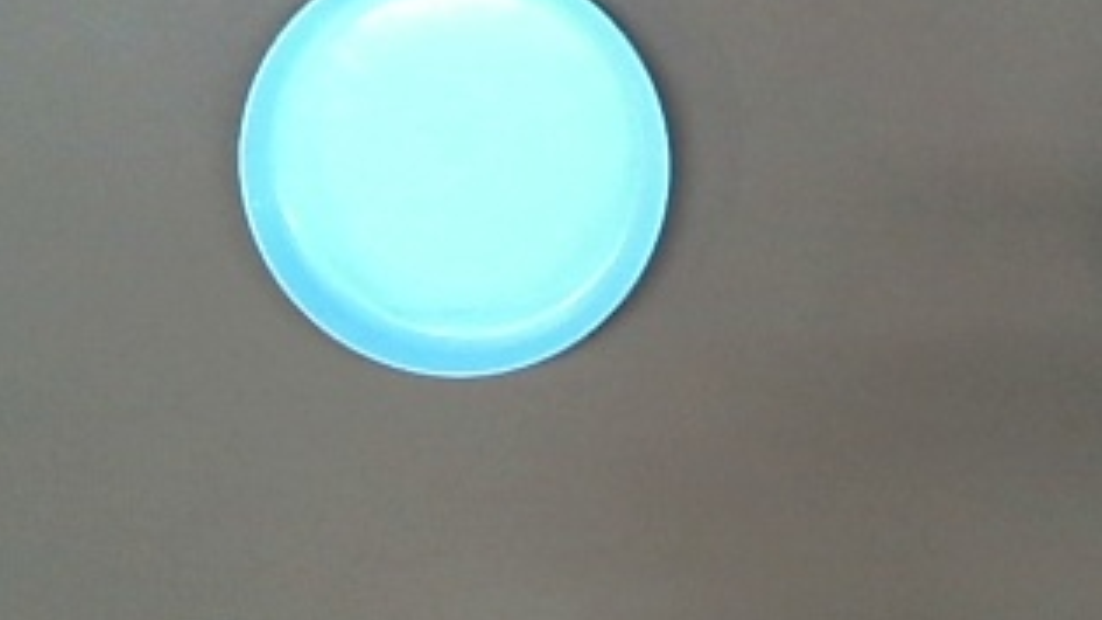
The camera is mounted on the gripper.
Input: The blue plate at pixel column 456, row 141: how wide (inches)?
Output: 7.4 in
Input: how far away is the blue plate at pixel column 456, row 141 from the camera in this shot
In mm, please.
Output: 599 mm
